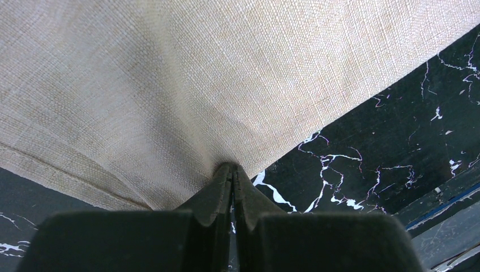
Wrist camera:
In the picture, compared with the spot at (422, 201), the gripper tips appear higher.
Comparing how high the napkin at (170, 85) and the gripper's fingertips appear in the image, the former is higher.
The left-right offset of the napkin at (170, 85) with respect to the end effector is 2.4 centimetres to the left.
